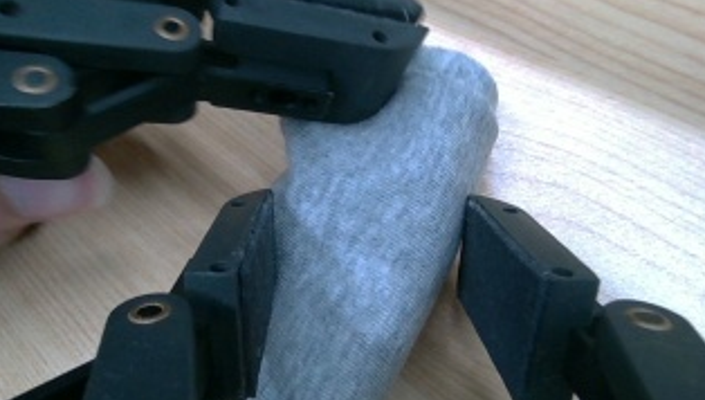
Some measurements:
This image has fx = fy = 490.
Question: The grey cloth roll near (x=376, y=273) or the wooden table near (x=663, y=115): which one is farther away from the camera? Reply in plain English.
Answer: The more distant is the wooden table.

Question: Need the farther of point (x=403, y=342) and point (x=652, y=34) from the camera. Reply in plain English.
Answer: Probably point (x=652, y=34).

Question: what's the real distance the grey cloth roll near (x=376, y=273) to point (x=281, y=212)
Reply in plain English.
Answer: My estimate is 2.2 centimetres.

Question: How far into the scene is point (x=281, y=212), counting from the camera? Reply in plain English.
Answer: About 9.4 centimetres from the camera.

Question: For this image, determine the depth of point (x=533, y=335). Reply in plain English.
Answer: Roughly 7.1 centimetres from the viewpoint.

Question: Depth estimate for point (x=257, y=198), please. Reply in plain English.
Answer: I'd estimate 9.2 centimetres.

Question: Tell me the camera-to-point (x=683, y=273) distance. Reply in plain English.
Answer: About 10.7 centimetres from the camera.

